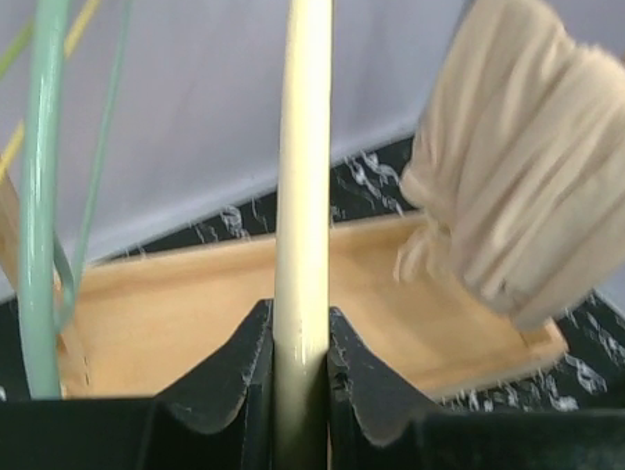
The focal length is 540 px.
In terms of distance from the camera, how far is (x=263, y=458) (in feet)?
0.30

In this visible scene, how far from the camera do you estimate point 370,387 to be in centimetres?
8.6

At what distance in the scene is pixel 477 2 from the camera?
0.46 meters

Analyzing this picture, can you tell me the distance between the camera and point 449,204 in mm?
551

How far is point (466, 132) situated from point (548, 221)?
0.11 meters

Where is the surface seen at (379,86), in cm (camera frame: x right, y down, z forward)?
(10.2, -22.8, 83.7)

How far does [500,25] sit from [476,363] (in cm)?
36.4

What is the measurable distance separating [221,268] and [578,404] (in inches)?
18.53

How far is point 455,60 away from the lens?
0.49 meters

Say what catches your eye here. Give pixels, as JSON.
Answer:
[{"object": "cream hanger", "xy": [311, 121]}, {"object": "green hanger", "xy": [45, 190]}]

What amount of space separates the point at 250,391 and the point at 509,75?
1.407ft

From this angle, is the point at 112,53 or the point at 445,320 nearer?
the point at 112,53

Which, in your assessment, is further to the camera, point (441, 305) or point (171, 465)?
point (441, 305)

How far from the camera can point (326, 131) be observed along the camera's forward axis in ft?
0.42

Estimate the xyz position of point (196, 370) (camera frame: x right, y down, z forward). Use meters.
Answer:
(-0.020, 0.024, 0.094)

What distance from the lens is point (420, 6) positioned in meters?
0.76

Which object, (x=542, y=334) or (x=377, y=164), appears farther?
(x=377, y=164)

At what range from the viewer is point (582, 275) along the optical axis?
45.0 cm
